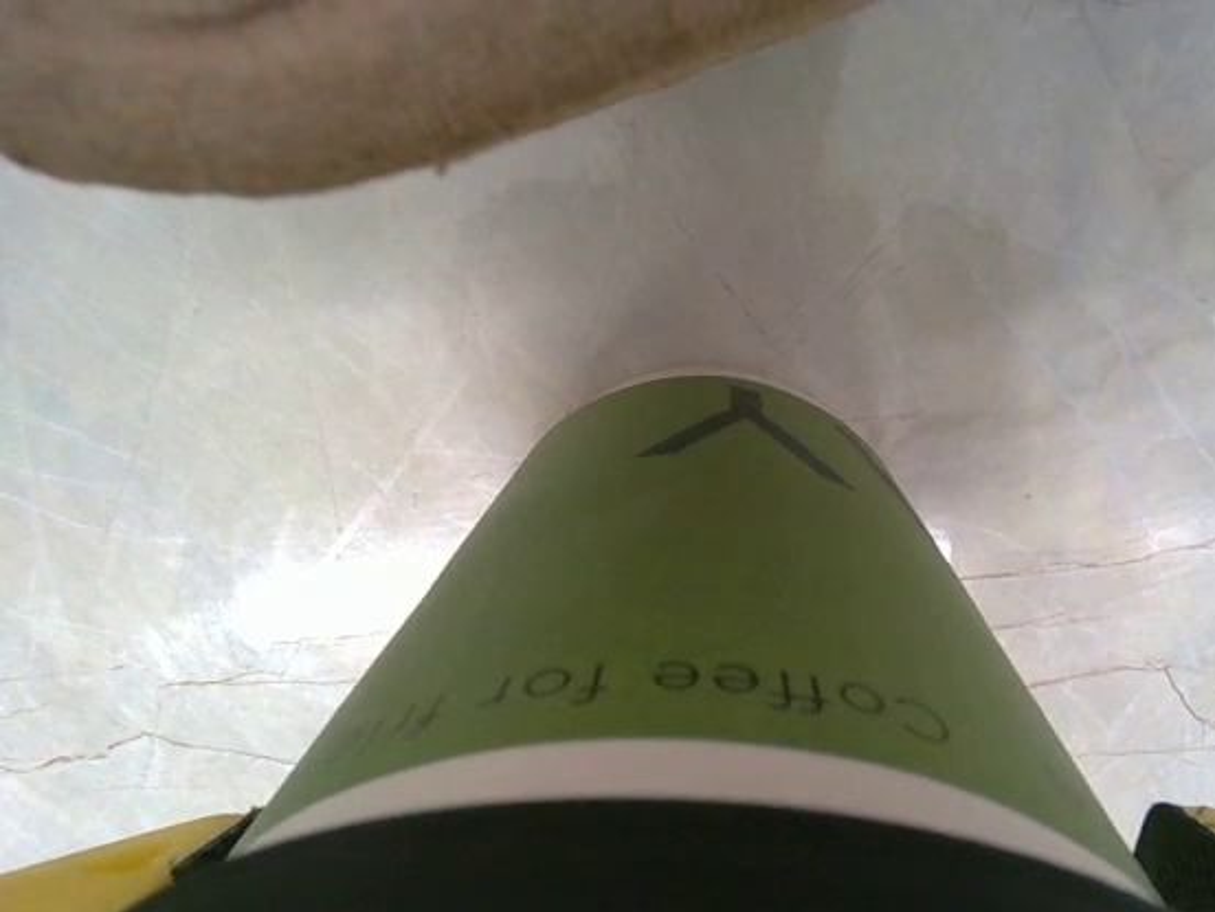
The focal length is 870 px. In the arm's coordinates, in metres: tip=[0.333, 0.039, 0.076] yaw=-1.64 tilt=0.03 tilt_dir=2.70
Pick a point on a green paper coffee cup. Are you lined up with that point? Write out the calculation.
Green paper coffee cup: pixel (706, 605)
Spot straight below the gripper: (707, 556)
Gap right in the image ≈ 0.001 m
Gap up in the image ≈ 0.035 m (measured parallel to the ground, though from here the point appears below the landing spot)
Image right, in the arm's axes = (cos(yaw), sin(yaw)) = (cos(-1.64), sin(-1.64)) = (-0.069, -0.998)
Image up, in the arm's axes = (-sin(yaw), cos(yaw)) = (0.998, -0.069)
Move = gap right × image right + gap up × image up = 0.001 × (-0.069, -0.998) + 0.035 × (0.998, -0.069) = (0.035, -0.003) m
Target = tip + move = (0.333, 0.039) + (0.035, -0.003) = (0.368, 0.036) m
Distance to move = √(0.035² + (-0.003)²) = 0.035 m
Lined up (within 0.02 m)? 0.035 ≥ 0.02, so no
